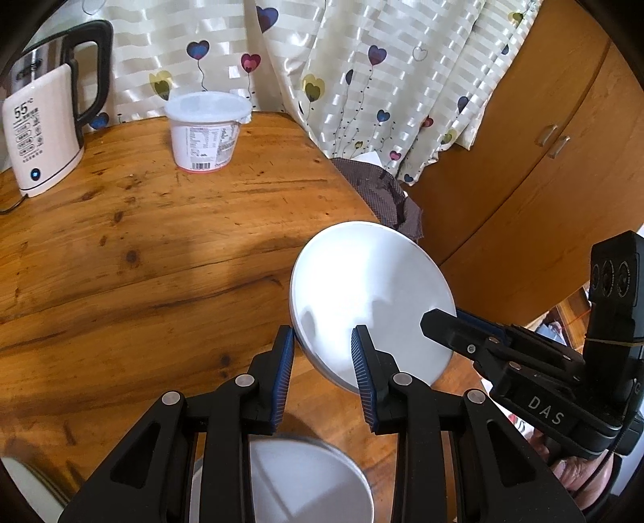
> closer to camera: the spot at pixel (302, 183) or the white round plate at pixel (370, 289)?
the white round plate at pixel (370, 289)
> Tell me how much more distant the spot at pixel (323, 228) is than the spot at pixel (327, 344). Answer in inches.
6.3 inches
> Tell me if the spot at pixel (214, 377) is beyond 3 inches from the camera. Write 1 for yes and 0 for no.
1
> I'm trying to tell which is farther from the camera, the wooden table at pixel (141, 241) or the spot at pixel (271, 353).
the wooden table at pixel (141, 241)
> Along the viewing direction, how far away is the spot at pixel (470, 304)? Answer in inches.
33.6 inches
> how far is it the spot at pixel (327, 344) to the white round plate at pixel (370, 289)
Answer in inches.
2.1 inches
